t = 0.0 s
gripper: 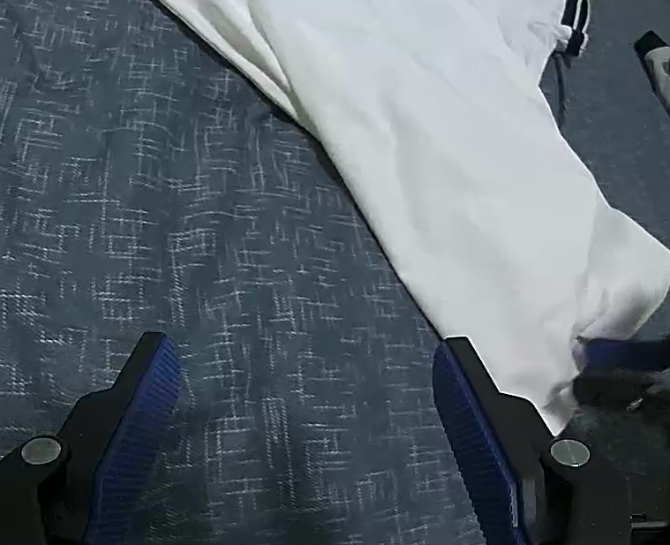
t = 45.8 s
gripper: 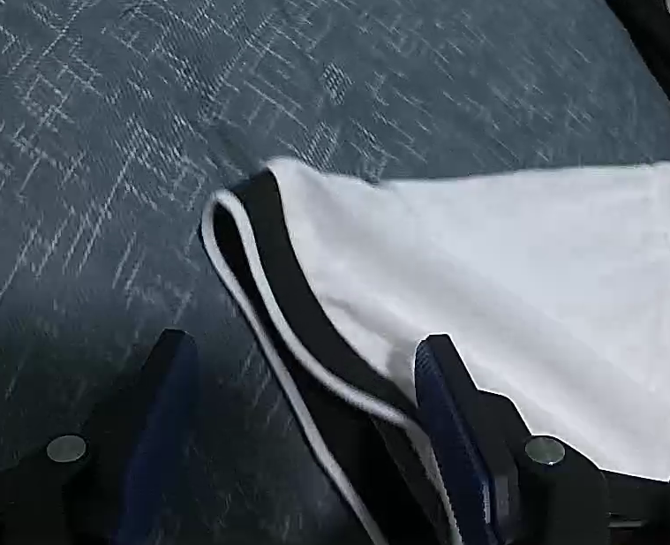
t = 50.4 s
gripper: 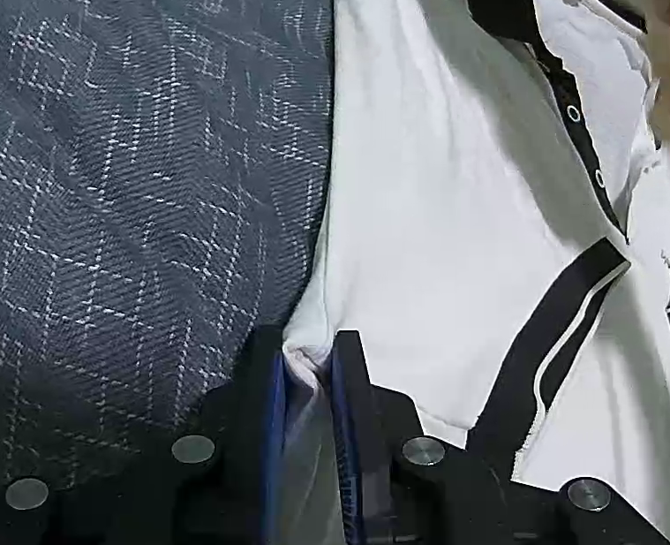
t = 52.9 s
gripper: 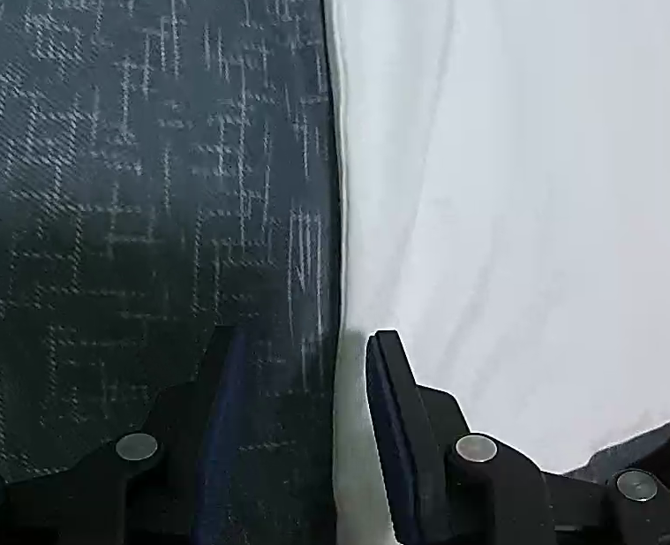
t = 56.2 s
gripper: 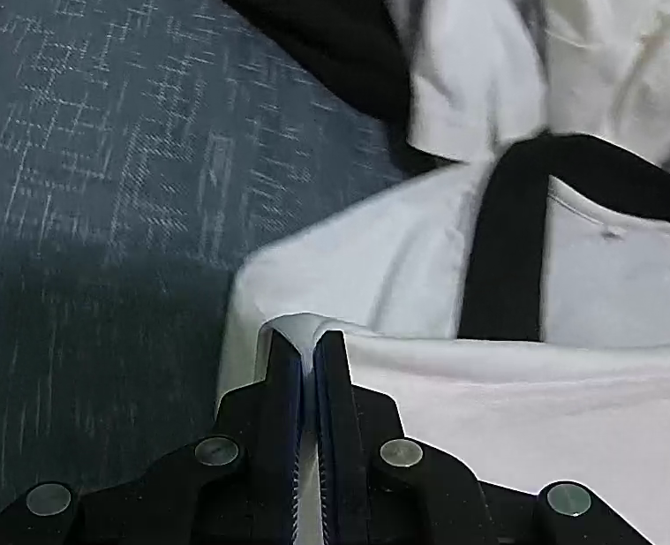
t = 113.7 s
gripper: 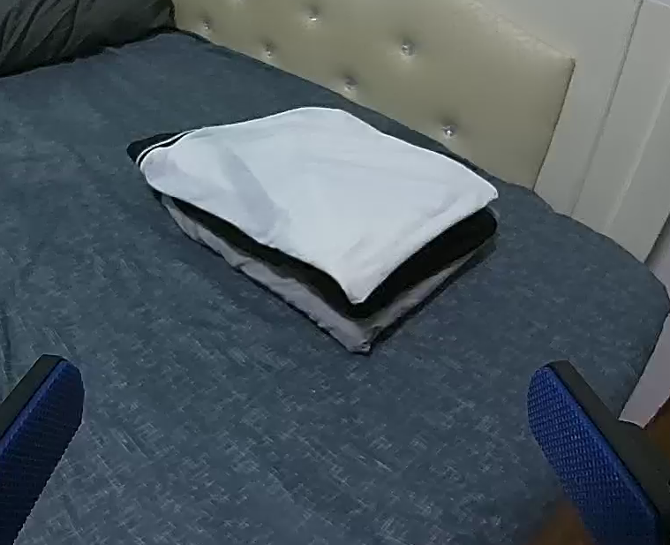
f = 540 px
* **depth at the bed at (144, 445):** 42.5 cm
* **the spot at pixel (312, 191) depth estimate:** 53.6 cm
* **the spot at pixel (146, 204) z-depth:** 67.0 cm
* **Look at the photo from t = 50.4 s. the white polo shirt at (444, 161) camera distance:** 19.6 cm
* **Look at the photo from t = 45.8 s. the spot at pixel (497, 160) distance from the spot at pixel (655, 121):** 17.5 cm
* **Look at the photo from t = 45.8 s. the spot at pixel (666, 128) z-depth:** 29.7 cm
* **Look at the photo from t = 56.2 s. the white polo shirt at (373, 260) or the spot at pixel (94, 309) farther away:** the white polo shirt at (373, 260)
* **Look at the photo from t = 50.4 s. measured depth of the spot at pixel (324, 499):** 12.2 cm
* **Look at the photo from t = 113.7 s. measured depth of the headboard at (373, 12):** 77.8 cm
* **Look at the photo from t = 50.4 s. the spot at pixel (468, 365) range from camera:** 17.1 cm
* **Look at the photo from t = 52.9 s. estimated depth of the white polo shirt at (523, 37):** 20.4 cm
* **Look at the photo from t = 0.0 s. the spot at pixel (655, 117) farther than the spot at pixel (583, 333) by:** 26.9 cm
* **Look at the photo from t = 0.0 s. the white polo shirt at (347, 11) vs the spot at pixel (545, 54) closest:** the white polo shirt at (347, 11)
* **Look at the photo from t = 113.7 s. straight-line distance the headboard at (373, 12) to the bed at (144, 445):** 69.2 cm
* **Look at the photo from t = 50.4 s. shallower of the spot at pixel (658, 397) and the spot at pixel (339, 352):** the spot at pixel (339, 352)
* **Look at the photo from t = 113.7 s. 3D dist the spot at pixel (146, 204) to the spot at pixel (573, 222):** 57.5 cm
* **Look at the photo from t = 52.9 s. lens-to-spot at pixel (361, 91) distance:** 16.5 cm
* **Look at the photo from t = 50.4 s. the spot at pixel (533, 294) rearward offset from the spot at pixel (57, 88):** 10.3 cm
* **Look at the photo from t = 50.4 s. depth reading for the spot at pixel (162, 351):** 10.5 cm
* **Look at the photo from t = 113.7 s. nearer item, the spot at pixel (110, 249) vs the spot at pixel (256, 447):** the spot at pixel (256, 447)
